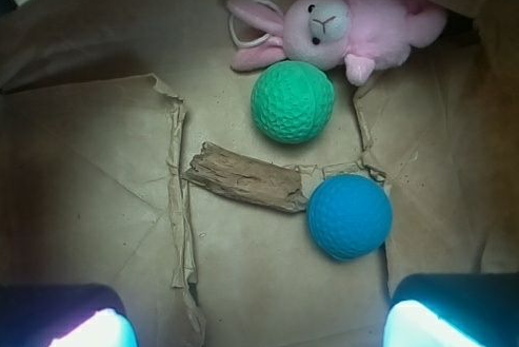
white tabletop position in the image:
Not in view
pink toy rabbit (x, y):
column 335, row 24
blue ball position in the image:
column 348, row 217
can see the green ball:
Yes
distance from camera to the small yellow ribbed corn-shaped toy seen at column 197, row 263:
No small yellow ribbed corn-shaped toy in view
